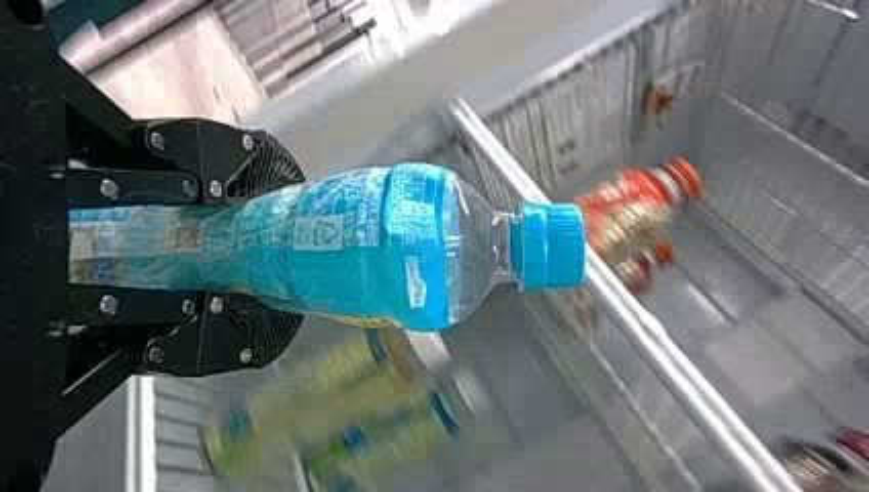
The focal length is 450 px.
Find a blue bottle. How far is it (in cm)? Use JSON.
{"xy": [378, 247], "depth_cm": 10.5}
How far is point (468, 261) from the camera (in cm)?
11.5
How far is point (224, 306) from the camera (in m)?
0.133
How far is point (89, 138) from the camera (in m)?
0.109
